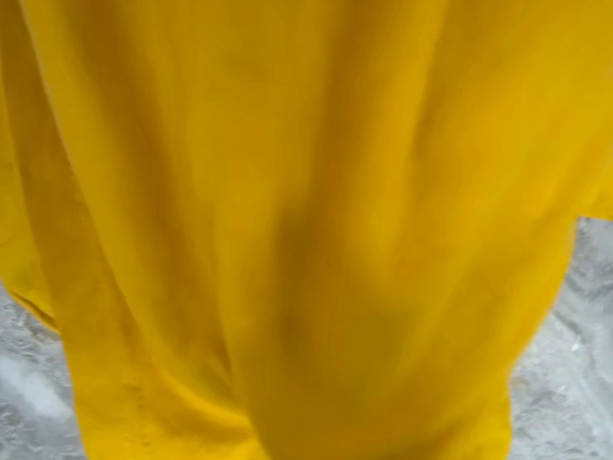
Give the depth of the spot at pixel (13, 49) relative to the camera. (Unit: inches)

Maybe 5.0 in.

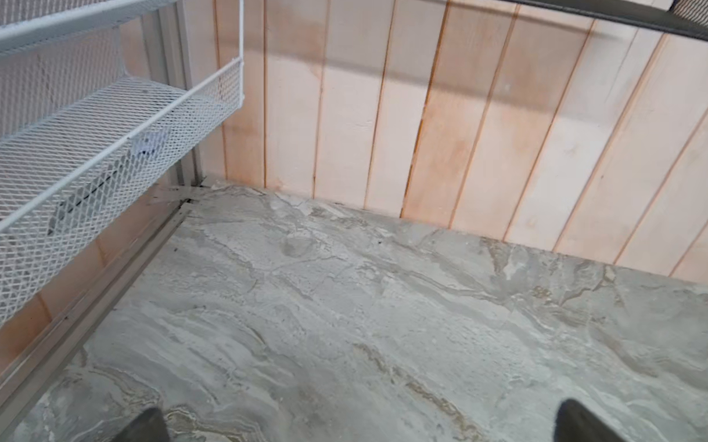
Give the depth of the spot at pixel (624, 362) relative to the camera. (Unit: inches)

Maybe 14.2 in.

